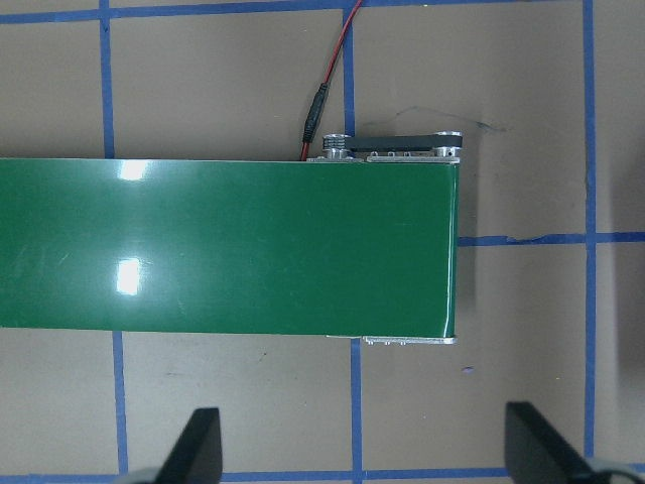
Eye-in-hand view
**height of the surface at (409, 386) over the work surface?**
0 inches.

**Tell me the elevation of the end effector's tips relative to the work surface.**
12 inches.

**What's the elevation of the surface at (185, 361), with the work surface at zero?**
0 inches.

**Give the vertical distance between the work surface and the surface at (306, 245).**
3 inches.

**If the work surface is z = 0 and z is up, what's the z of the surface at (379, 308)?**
3 inches.

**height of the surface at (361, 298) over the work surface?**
3 inches.

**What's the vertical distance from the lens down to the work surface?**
19 inches.

